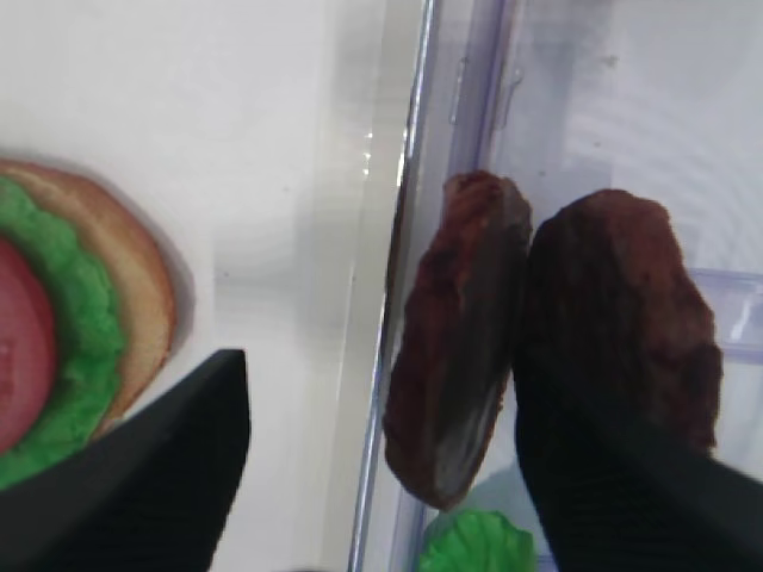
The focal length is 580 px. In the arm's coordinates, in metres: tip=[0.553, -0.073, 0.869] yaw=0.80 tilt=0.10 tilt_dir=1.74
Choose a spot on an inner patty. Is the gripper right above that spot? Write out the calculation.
Inner patty: pixel (460, 404)
Where the gripper would land: (381, 380)
Offset right in the picture: about 0.018 m
Offset up in the picture: about -0.007 m
Picture right, in the arm's axes = (cos(yaw), sin(yaw)) = (cos(0.80), sin(0.80)) = (0.697, 0.717)
Picture up, in the arm's axes = (-sin(yaw), cos(yaw)) = (-0.717, 0.697)
Move = offset right * picture right + offset up * picture up = 0.018 * (0.697, 0.717) + (-0.007) * (-0.717, 0.697) = (0.018, 0.008) m
Target = tip + move = (0.553, -0.073) + (0.018, 0.008) = (0.571, -0.065) m
Distance to move = sqrt(0.018^2 + 0.008^2) = 0.01970 m
Lined up (within 0.02 m)? 0.01970 < 0.02, so yes
